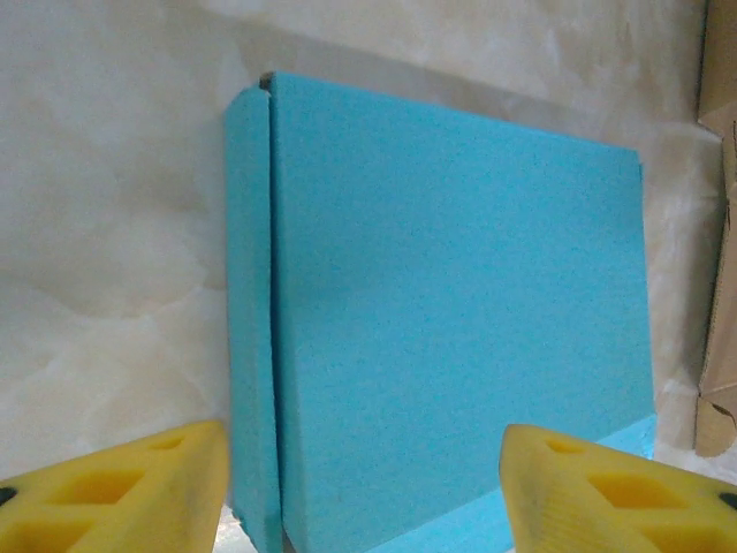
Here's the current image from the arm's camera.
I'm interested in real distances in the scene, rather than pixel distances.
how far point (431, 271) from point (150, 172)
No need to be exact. 0.09 metres
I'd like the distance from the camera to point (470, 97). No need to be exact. 0.19 metres
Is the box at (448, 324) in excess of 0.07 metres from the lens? yes
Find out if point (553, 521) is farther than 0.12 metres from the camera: no
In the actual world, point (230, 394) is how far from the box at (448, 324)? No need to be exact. 0.07 metres
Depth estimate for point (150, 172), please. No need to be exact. 0.13 metres
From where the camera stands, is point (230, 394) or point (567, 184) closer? point (230, 394)
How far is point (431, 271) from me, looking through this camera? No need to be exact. 0.14 metres
